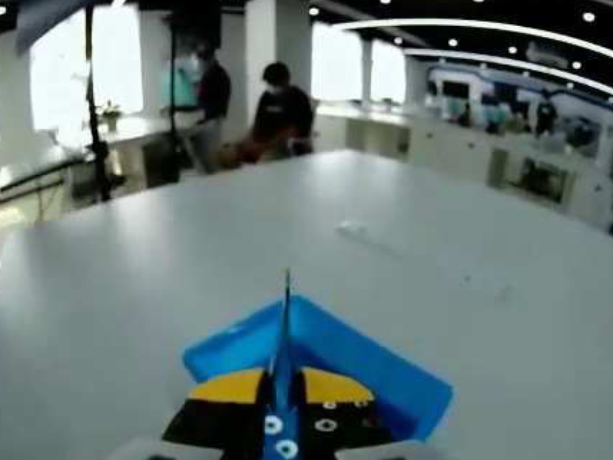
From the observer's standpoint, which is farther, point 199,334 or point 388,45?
point 388,45

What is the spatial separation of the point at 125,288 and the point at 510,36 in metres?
5.549

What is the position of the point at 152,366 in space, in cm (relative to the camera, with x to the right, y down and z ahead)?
(-14.6, 13.5, 24.6)

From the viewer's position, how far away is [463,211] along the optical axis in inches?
29.02

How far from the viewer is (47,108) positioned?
2.558 metres

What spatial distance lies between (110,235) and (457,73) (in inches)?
246.38

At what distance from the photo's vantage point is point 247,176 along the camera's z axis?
86.3 cm

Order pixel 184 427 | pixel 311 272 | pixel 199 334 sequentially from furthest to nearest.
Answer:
pixel 311 272 > pixel 199 334 > pixel 184 427

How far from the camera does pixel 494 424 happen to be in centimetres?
20.1

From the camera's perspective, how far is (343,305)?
0.370 m

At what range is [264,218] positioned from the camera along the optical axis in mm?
596

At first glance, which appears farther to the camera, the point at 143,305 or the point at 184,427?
the point at 143,305

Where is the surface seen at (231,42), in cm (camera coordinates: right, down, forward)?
(-113.3, -295.8, 401.4)

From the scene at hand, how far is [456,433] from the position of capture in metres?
0.201

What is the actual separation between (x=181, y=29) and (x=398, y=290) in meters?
1.824

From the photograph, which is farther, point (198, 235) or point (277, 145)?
point (277, 145)

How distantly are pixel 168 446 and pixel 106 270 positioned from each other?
1.387 feet

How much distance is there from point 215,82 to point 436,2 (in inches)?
125.02

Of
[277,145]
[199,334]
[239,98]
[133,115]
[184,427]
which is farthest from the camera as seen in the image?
[239,98]

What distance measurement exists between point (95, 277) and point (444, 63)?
21.281 ft

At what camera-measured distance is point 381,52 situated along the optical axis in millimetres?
5345

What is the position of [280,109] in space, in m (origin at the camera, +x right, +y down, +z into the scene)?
(-0.192, -0.915, 2.178)

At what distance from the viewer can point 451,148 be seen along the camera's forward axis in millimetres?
2270
